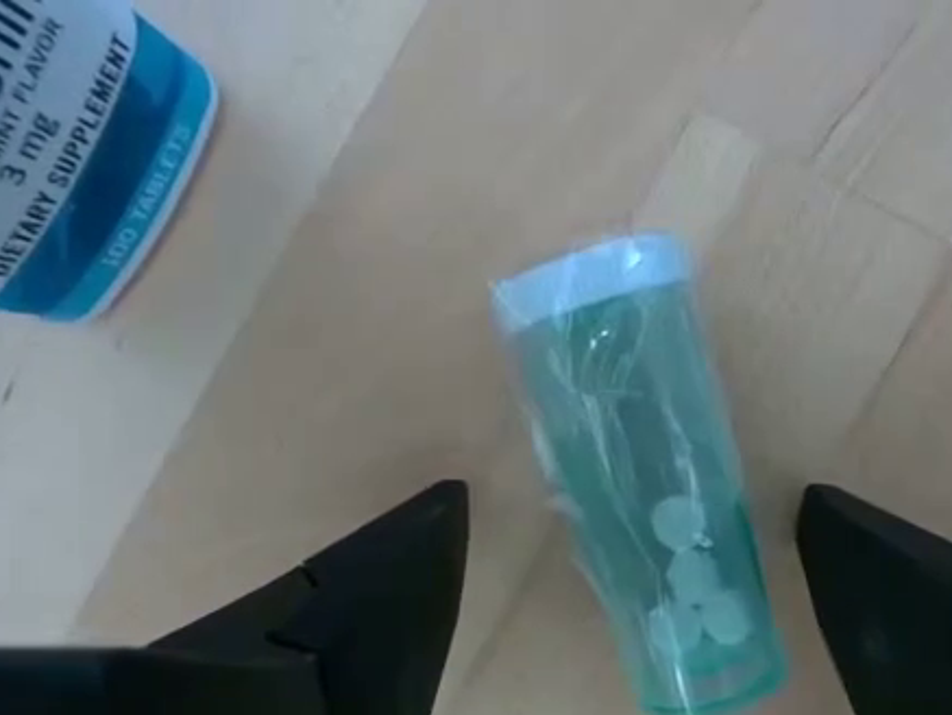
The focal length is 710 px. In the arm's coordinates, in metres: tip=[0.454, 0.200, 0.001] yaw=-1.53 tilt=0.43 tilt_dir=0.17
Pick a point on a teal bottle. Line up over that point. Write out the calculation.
Teal bottle: at (641, 532)
Where the gripper would land: (637, 522)
Gap right in the image ≈ 0.000 m
Gap up in the image ≈ -0.001 m
Image right, in the arm's axes = (cos(yaw), sin(yaw)) = (cos(-1.53), sin(-1.53)) = (0.041, -0.999)
Image up, in the arm's axes = (-sin(yaw), cos(yaw)) = (0.999, 0.041)
Move = gap right · image right + gap up · image up = 0.000 · (0.041, -0.999) + (-0.001) · (0.999, 0.041) = (-0.001, 0.000) m
New position = tip + move = (0.454, 0.200) + (-0.001, 0.000) = (0.453, 0.200) m
Distance to move = √((-0.001)² + 0.000²) = 0.001 m
Lined up before the move (within 0.02 m)? 0.001 < 0.02, so yes
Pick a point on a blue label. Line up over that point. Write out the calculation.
Blue label: at (22, 140)
Where the gripper would land: (637, 522)
Gap right in the image ≈ -0.074 m
Gap up in the image ≈ 0.048 m
Image right, in the arm's axes = (cos(yaw), sin(yaw)) = (cos(-1.53), sin(-1.53)) = (0.041, -0.999)
Image up, in the arm's axes = (-sin(yaw), cos(yaw)) = (0.999, 0.041)
Move = gap right · image right + gap up · image up = -0.074 · (0.041, -0.999) + 0.048 · (0.999, 0.041) = (0.045, 0.076) m
New position = tip + move = (0.454, 0.200) + (0.045, 0.076) = (0.499, 0.276) m
Distance to move = √(0.045² + 0.076²) = 0.088 m
Lined up before the move (within 0.02 m)? 0.088 ≥ 0.02, so no
